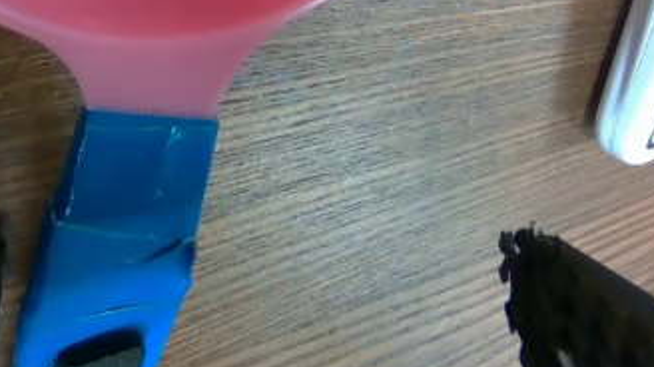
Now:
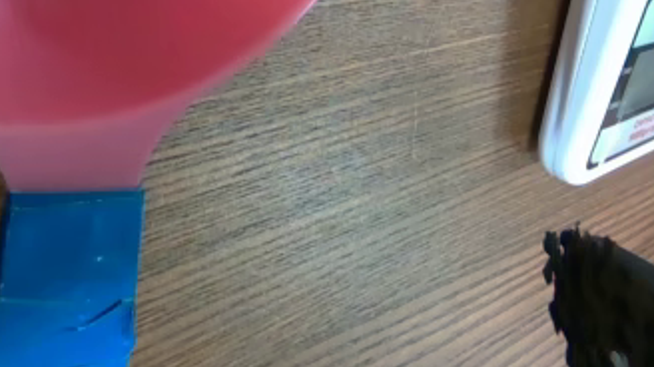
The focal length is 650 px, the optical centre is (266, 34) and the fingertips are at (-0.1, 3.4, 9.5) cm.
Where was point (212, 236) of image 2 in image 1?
[265, 187]
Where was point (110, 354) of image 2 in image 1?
[166, 294]
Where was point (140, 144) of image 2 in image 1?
[219, 71]
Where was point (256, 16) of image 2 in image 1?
out of view
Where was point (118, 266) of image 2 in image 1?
[183, 202]
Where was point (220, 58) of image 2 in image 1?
out of view
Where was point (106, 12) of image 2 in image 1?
out of view
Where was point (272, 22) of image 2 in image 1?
out of view
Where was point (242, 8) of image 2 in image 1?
out of view
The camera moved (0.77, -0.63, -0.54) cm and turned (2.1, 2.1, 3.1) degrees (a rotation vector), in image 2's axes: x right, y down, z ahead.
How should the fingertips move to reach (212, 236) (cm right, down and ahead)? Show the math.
In image 1: (265, 187)
Lens distortion: small
With the camera's turn undone = (265, 187) rotated by (-2.1, -2.1, -3.1) degrees = (250, 213)
Disparity in x = 250 - 212 = 38 px
Pixels from centre = 250 - 266 = -16 px
Depth = (focal length * move right - pixels from centre * move ahead) / disparity = (650 * 0.77 - (-16) * (-0.54)) / 38 = (500.5 - 8.64) / 38 = 491.86 / 38 = 12.9 cm
Right of the camera = (x - centre x) * depth / focal length = (212 - 266) * 12.9 / 650 = -1.1 cm
Down from the camera = (y - centre y) * depth / focal length = (236 - 34) * 12.9 / 650 = 4.0 cm
From the fingertips = (right, down, depth) - fingertips = (-1.1, 4.0, 12.9) - (-0.1, 3.4, 9.5) = (-1.0, 0.6, 3.4) cm
Would the fingertips close on that exact spot? no
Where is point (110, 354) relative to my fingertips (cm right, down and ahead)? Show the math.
In image 1: (166, 294)
Lens distortion: small
With the camera's turn undone = (166, 294) rotated by (-2.1, -2.1, -3.1) degrees = (155, 330)
Disparity in x = 155 - 110 = 45 px
Pixels from centre = 155 - 266 = -111 px
Depth = (focal length * move right - pixels from centre * move ahead) / disparity = (650 * 0.77 - (-111) * (-0.54)) / 45 = (500.5 - 59.94) / 45 = 440.56 / 45 = 9.8 cm
Right of the camera = (x - centre x) * depth / focal length = (110 - 266) * 9.8 / 650 = -2.4 cm
Down from the camera = (y - centre y) * depth / focal length = (354 - 34) * 9.8 / 650 = 4.8 cm
From the fingertips = (right, down, depth) - fingertips = (-2.4, 4.8, 9.8) - (-0.1, 3.4, 9.5) = (-2.3, 1.4, 0.3) cm
Would the fingertips close on that exact spot? maybe
